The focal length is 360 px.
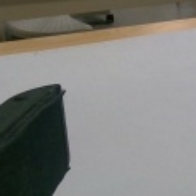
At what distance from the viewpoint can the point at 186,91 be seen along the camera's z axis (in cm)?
32.4

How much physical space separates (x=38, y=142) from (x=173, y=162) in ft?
0.579

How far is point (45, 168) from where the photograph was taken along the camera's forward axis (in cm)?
8.7

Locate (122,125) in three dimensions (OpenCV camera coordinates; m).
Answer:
(0.020, 0.022, 0.289)

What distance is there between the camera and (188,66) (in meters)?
0.368

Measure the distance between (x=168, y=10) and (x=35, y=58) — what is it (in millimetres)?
1308

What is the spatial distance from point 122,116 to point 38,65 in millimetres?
138

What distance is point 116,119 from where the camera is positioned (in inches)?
11.80

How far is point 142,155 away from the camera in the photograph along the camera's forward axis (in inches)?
10.09

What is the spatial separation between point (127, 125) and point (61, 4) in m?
1.232

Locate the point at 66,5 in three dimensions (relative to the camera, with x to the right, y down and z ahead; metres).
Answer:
(-0.115, -0.360, 1.456)

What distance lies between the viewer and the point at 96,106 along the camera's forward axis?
0.320 meters

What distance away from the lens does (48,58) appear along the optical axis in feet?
1.359

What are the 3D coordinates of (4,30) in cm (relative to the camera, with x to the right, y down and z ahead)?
(-35.4, -26.9, 154.2)

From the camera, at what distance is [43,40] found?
52.1 centimetres

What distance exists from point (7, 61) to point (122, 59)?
0.121m

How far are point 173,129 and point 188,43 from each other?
0.176 metres

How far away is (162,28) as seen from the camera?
525 mm
